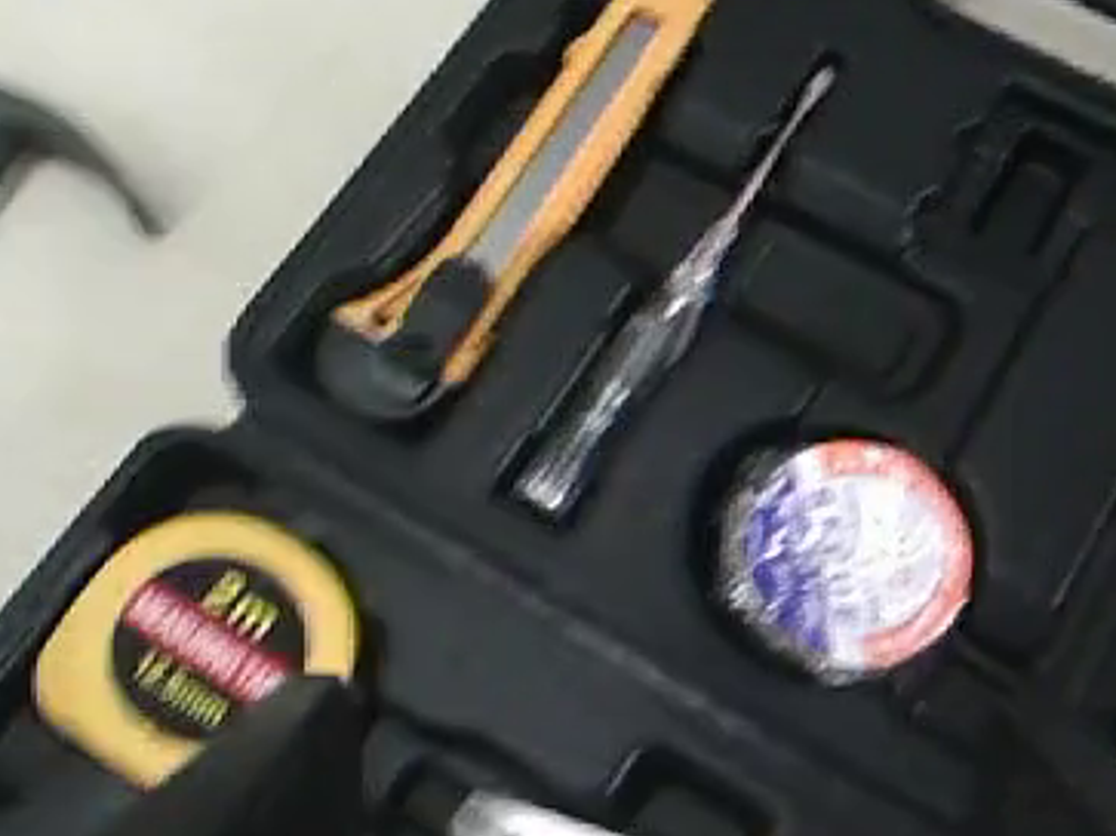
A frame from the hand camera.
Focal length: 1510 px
> Would you mind estimating how wide the tape roll at (x=846, y=554) is? In centimeters, please.
4.9
